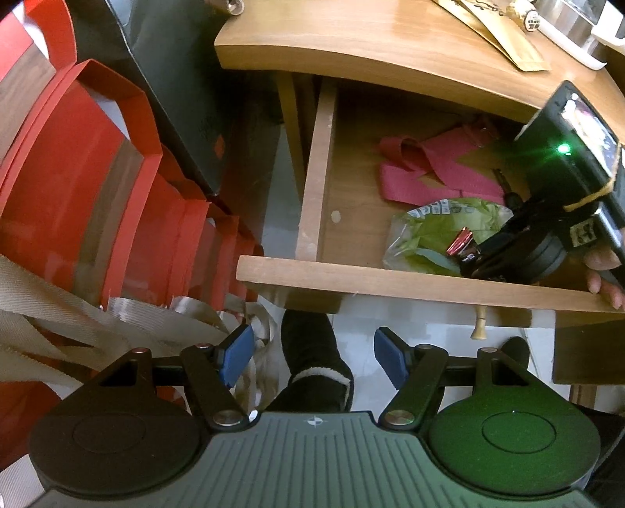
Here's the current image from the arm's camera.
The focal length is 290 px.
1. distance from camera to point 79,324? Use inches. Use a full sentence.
Point 79,324 lies at roughly 4.8 inches from the camera.
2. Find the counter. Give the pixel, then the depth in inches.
352,43, 6.5 inches
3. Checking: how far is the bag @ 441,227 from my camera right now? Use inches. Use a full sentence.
In camera coordinates, the bag @ 441,227 has a depth of 11.6 inches.
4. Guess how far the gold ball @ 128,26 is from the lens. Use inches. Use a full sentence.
I can't answer that: there isn't a gold ball in the photo.
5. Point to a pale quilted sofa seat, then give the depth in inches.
I don't see any pale quilted sofa seat in this image.
